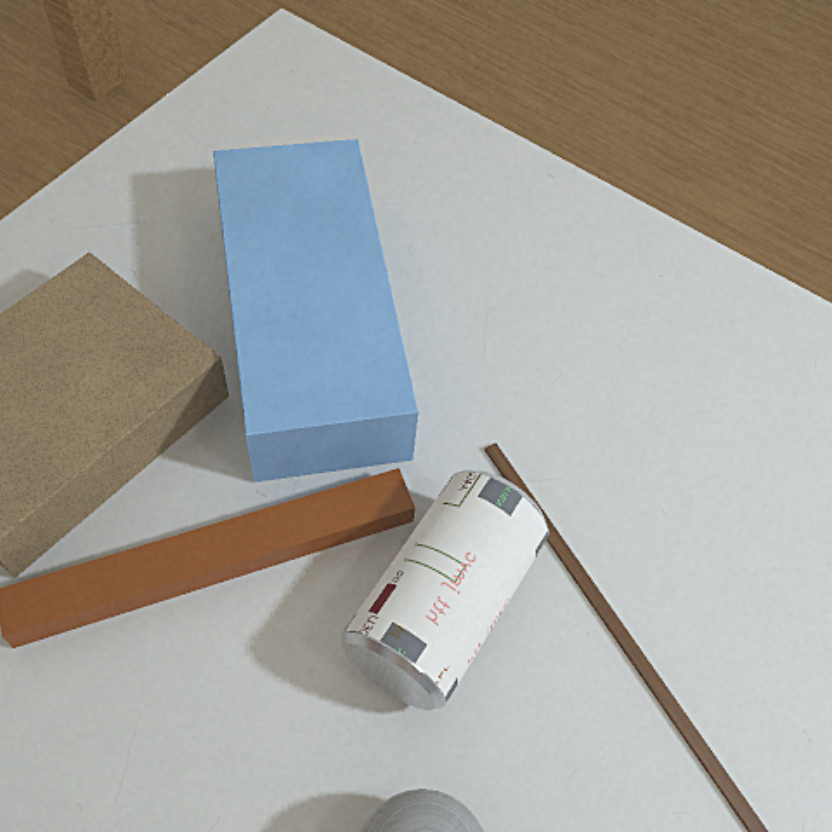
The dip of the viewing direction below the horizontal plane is 59°.
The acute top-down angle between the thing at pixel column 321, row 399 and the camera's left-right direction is 79°.
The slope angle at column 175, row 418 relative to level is 90°.
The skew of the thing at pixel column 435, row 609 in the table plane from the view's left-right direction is 58°.
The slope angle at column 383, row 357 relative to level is 0°.
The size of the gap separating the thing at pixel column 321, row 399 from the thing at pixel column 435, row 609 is 4 cm.
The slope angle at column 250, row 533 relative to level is 0°.
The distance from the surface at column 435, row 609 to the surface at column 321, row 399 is 14 cm.
